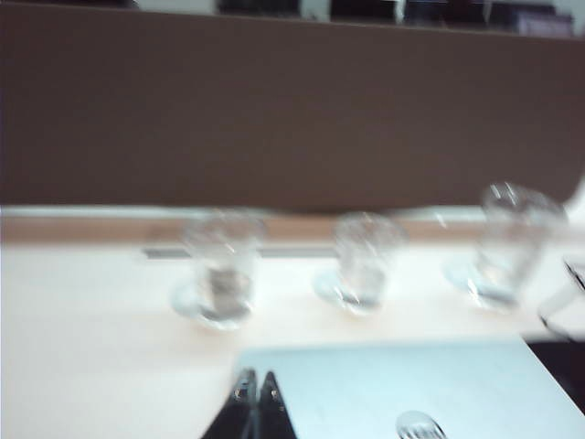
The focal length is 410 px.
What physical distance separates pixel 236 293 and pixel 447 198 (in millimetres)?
474

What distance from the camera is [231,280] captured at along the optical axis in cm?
46.6

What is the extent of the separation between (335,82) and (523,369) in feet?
1.517

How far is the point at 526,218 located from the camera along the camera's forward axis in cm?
49.0

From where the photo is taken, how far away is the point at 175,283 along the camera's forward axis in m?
0.575

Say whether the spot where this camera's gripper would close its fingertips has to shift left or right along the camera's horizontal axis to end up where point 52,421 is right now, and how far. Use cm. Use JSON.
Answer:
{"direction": "left", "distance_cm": 21.7}

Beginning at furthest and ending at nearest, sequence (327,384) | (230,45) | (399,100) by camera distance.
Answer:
1. (399,100)
2. (230,45)
3. (327,384)

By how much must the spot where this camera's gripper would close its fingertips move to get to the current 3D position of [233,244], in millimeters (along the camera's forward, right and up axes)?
(355, -63, 12)

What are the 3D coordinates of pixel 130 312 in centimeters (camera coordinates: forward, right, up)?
(51.9, -21.2, -11.4)

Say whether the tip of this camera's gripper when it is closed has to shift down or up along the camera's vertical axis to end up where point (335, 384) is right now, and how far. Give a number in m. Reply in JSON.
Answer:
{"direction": "down", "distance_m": 0.123}

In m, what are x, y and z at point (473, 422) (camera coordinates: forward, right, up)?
(0.376, 0.157, -0.183)

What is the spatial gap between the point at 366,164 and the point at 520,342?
37.0 cm

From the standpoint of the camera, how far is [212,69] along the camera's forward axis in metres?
0.621

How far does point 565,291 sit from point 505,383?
26.9 centimetres

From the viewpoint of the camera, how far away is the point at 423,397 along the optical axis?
0.399m

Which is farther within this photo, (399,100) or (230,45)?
(399,100)

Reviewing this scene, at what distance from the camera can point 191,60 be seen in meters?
0.613

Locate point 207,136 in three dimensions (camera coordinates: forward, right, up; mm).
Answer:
(674, -150, 136)

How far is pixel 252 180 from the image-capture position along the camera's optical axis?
2.370 ft

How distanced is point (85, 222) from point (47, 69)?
0.255 m

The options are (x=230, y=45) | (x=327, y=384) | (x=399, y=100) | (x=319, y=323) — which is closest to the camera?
(x=327, y=384)

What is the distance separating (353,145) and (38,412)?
0.552 meters

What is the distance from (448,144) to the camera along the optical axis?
718mm

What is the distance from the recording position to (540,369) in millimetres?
437

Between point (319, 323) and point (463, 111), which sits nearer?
point (319, 323)

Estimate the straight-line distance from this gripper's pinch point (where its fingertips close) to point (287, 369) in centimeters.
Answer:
34.7
